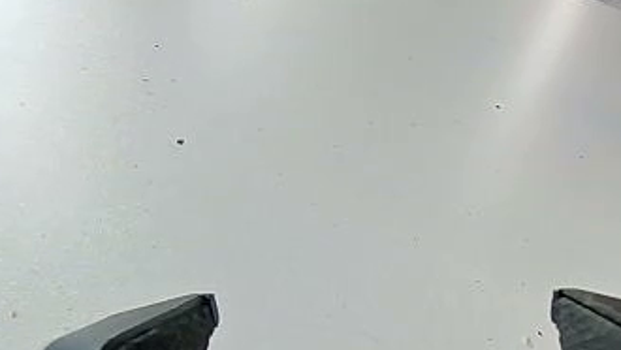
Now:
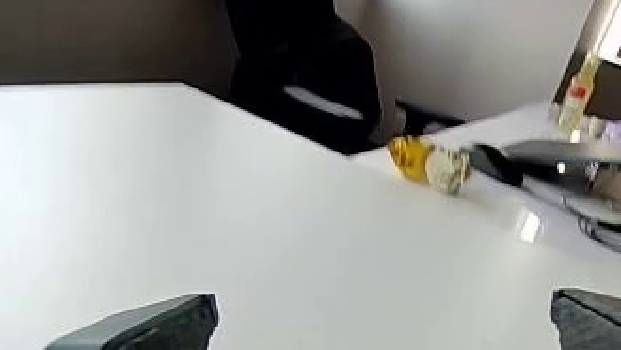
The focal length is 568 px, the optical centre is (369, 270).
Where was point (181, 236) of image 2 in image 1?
out of view
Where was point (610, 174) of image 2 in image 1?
out of view
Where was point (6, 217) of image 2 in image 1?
out of view
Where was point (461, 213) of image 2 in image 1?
out of view
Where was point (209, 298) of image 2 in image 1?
on the gripper
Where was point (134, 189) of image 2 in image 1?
out of view
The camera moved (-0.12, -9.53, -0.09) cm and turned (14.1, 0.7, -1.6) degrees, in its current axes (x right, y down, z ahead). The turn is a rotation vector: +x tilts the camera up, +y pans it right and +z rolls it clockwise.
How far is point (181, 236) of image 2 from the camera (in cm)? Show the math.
In image 1: out of view, so can't triangulate
Depth ≈ 38.2 cm
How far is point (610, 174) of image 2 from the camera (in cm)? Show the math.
In image 1: out of view, so can't triangulate
Depth ≈ 93.7 cm
